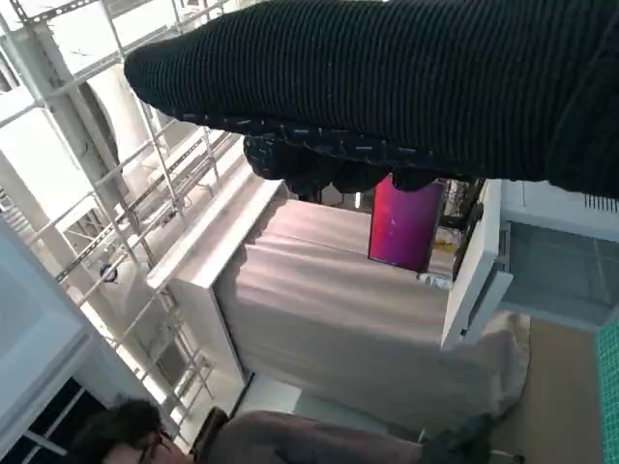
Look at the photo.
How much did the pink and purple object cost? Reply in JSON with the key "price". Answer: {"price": "can't tell from the photo"}
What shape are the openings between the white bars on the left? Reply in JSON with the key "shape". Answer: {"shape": "rectangular"}
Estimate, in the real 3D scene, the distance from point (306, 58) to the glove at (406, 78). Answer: 18 mm
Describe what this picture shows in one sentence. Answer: A tilted view of a room with a dark ribbed glove-like shape across the top, a white grid of bars on the left, pale draped fabric in the middle, and a dark-haired person with glasses at the bottom.
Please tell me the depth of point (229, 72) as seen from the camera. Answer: 74 mm
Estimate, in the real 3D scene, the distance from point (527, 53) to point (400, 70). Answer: 18 mm
